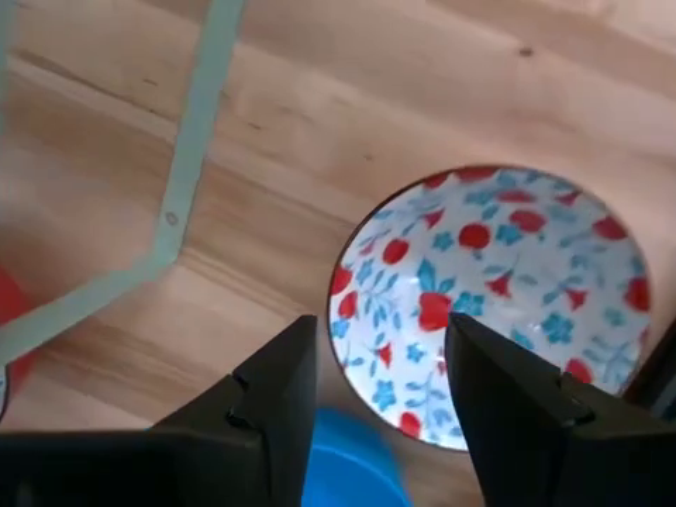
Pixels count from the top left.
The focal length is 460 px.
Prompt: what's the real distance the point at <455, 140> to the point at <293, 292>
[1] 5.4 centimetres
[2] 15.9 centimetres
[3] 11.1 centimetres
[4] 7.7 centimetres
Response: 3

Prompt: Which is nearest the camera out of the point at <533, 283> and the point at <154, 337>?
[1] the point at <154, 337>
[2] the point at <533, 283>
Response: 2

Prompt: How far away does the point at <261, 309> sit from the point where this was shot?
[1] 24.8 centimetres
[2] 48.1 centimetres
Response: 1

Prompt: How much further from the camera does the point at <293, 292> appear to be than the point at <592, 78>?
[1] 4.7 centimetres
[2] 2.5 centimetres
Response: 1

